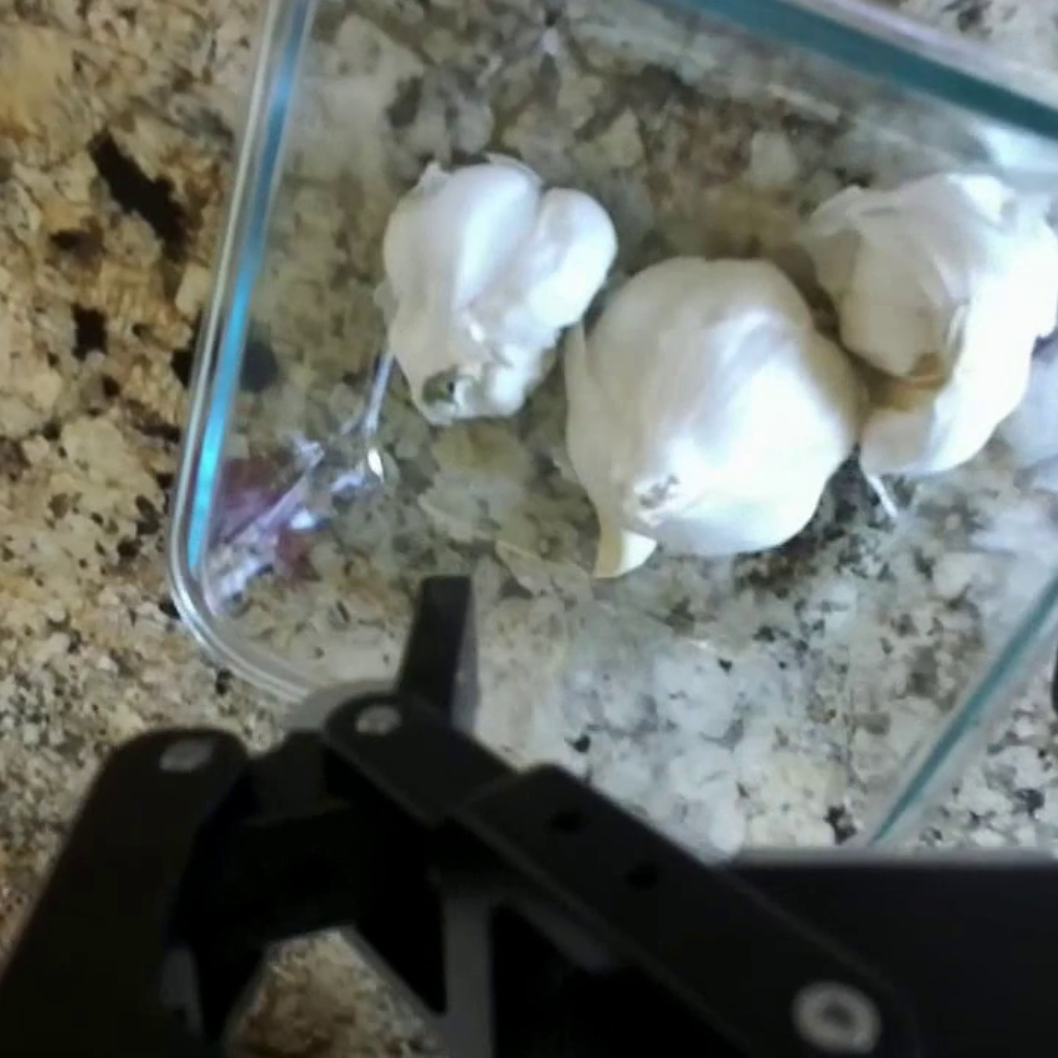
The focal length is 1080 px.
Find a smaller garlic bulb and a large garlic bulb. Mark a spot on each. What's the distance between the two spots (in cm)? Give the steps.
Smaller garlic bulb: pixel (491, 287), depth ≈ 21.8 cm
Large garlic bulb: pixel (711, 404), depth ≈ 19.8 cm
Difference in the image plane ≈ 5.0 cm
Depth difference = 21.8 - 19.8 = 2.0 cm
Straight-line distance = √(difference in the image plane² + depth difference²) = √(5.0² + 2.0²) = 5.4 cm
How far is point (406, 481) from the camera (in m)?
0.275
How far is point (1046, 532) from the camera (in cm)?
24.6
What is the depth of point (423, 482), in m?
0.274
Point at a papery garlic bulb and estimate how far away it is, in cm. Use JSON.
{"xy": [947, 315], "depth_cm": 18.7}
